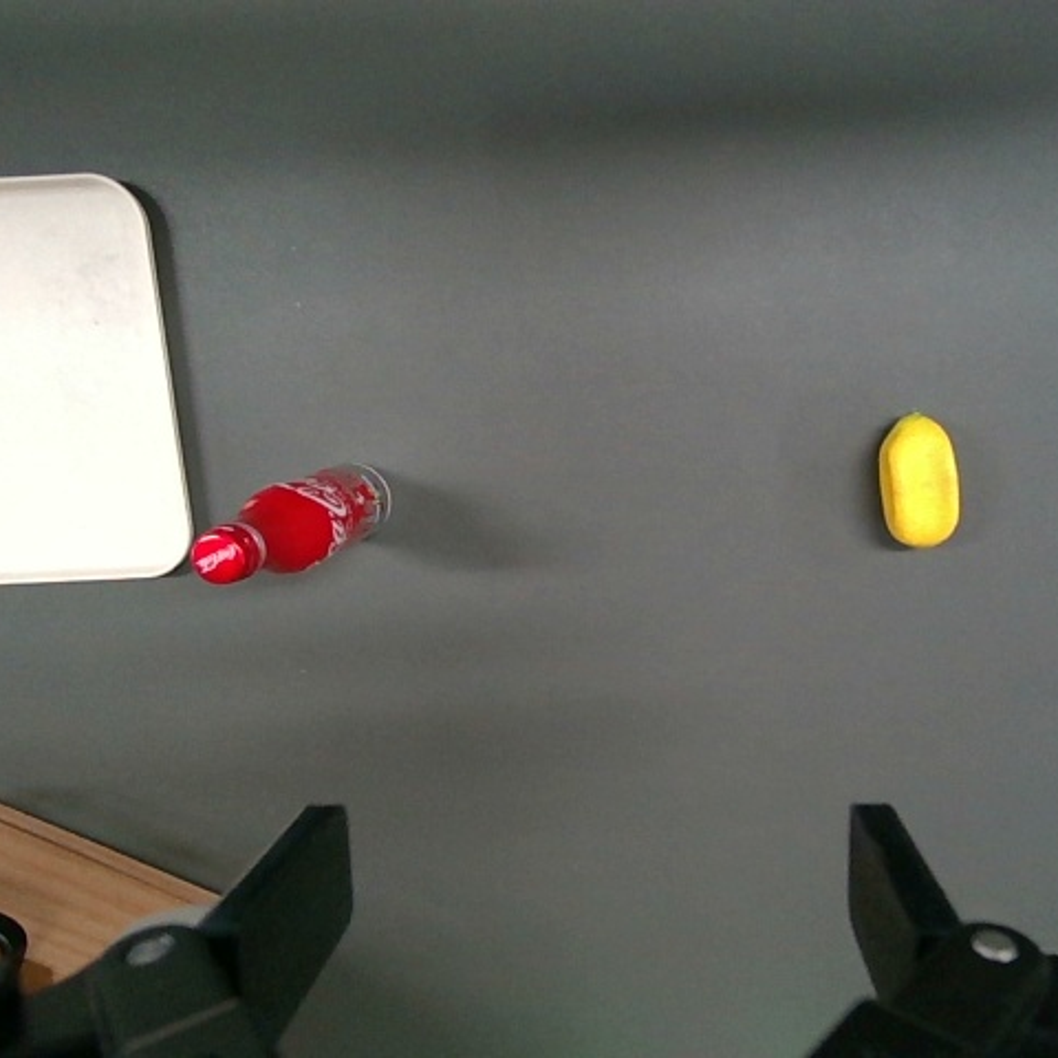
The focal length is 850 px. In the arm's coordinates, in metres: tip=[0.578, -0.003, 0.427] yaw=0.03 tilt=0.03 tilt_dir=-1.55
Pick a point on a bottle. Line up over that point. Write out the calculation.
Bottle: pixel (307, 519)
Going straight down, the gripper lands at: (632, 505)
Offset right in the picture ≈ -0.177 m
Offset up in the picture ≈ 0.013 m
Picture right, in the arm's axes = (cos(yaw), sin(yaw)) = (cos(0.03), sin(0.03)) = (1.000, 0.030)
Picture up, in the arm's axes = (-sin(yaw), cos(yaw)) = (-0.030, 1.000)
Move = offset right · picture right + offset up · picture up = -0.177 · (1.000, 0.030) + 0.013 · (-0.030, 1.000) = (-0.177, 0.008) m
Goal = tip + move = (0.578, -0.003) + (-0.177, 0.008) = (0.401, 0.005) m
Distance to move = √((-0.177)² + 0.008²) = 0.177 m
Lined up before the move (within 0.02 m)? 0.177 ≥ 0.02, so no
